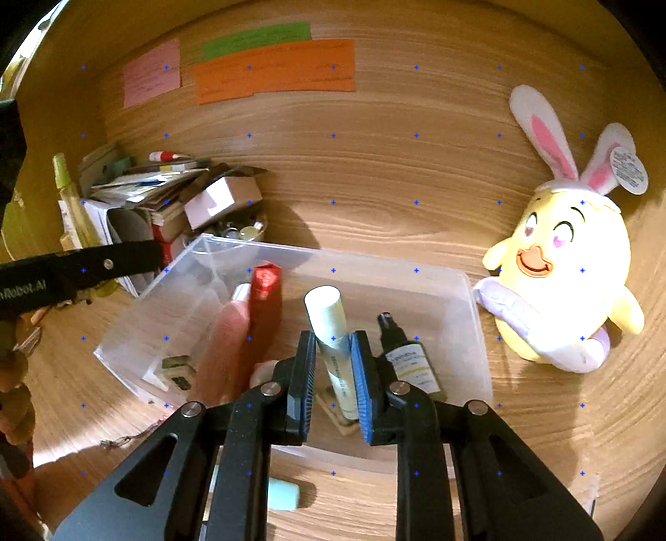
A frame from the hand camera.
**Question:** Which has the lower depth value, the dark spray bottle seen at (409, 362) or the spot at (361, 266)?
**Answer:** dark spray bottle seen at (409, 362)

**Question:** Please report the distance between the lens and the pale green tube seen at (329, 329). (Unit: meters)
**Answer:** 0.109

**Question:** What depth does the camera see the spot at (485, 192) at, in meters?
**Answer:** 0.246

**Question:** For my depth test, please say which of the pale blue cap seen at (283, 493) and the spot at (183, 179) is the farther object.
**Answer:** spot at (183, 179)

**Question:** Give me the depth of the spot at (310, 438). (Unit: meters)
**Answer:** 0.165

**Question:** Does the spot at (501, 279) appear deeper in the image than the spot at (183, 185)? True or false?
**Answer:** False

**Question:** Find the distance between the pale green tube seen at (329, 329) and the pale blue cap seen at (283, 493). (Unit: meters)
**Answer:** 0.123

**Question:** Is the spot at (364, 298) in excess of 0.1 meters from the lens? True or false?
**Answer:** True

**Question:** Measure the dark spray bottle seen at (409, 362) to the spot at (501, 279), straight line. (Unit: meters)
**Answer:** 0.141

